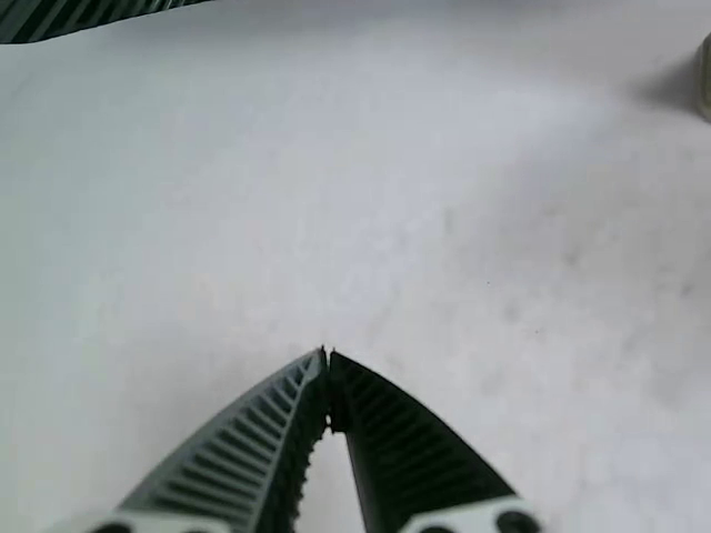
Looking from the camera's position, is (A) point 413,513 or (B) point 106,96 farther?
(B) point 106,96

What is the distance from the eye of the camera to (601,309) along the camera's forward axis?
19.7 centimetres

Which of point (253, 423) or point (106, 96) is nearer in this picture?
point (253, 423)

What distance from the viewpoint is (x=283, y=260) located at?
0.25 metres

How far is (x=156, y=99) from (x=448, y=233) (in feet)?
0.82

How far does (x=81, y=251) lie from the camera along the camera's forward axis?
295mm

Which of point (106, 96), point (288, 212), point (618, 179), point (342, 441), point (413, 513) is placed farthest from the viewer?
point (106, 96)

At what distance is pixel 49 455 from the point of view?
227mm

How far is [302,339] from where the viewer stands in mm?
224

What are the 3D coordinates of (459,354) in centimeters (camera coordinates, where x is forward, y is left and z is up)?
(20.2, -4.1, -3.5)

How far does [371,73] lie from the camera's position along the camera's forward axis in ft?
1.03

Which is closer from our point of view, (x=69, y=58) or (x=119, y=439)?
(x=119, y=439)

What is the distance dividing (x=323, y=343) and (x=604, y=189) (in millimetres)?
143

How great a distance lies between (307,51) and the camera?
1.136ft

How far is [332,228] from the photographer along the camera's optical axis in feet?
0.84

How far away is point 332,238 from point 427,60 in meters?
0.14

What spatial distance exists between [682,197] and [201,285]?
0.740 feet

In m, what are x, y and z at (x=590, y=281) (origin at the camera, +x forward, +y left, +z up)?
(0.204, -0.095, -0.006)

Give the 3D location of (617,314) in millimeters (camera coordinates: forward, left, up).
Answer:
(194, -100, -18)

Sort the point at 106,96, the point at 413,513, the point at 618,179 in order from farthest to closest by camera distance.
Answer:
the point at 106,96
the point at 618,179
the point at 413,513

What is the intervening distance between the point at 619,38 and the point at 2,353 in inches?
14.70

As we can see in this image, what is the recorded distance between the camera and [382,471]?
0.09 meters

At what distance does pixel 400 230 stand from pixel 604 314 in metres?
0.10
